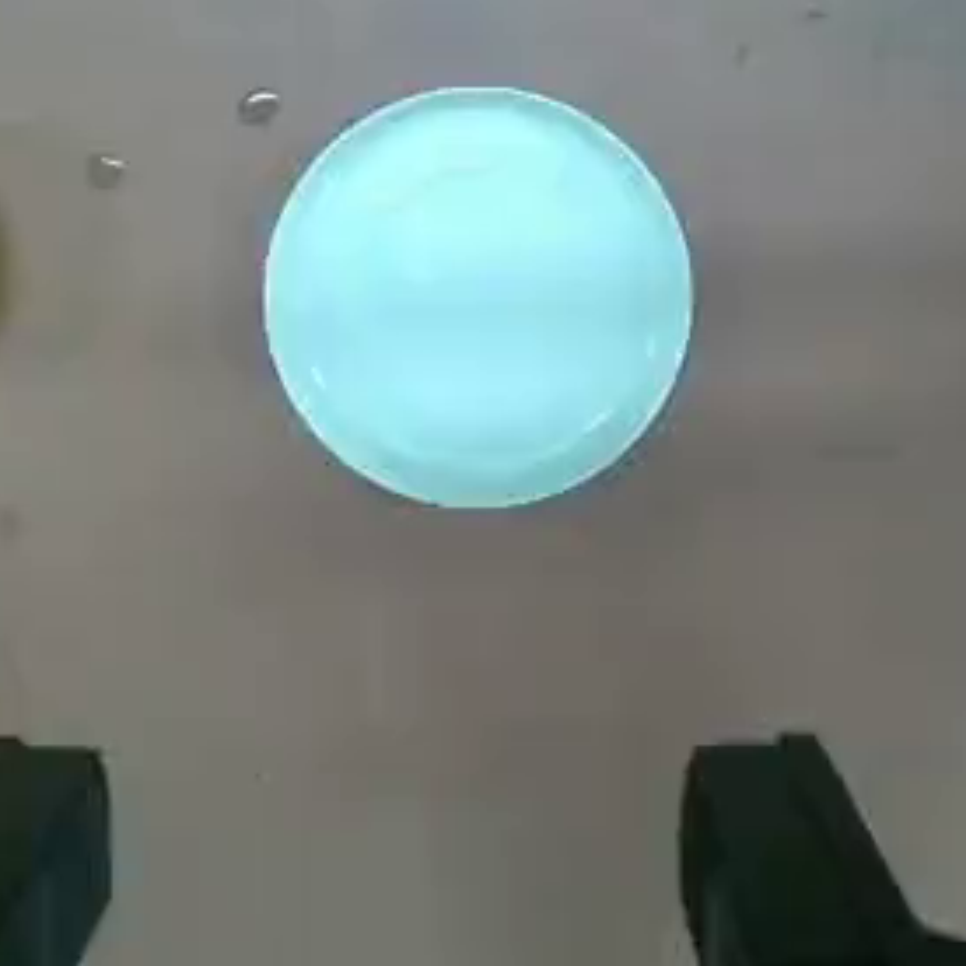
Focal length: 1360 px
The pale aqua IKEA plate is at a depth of twenty-four inches.
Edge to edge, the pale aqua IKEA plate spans seven inches.
